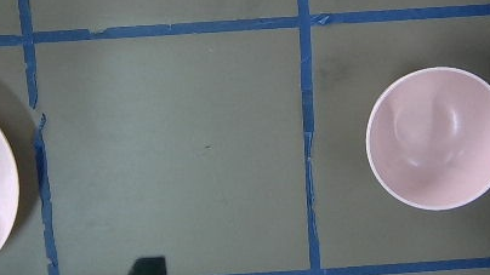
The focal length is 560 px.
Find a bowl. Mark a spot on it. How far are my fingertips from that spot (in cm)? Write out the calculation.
Where the fingertips would meet: pixel (335, 267), depth: about 16.0 cm
Bowl: pixel (440, 126), depth: about 51.1 cm
Forward = object depth - fingertip depth = 51.1 - 16.0 = 35.1 cm
Right of the fingertips: about 12.2 cm
Down from the fingertips: about -0.2 cm
Distance = sqrt(forward^2 + right^2 + down^2) = sqrt(35.1^2 + 12.2^2 + (-0.2)^2) = 37.2 cm
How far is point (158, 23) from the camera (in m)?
0.495
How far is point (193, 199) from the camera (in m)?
0.515
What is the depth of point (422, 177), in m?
0.502
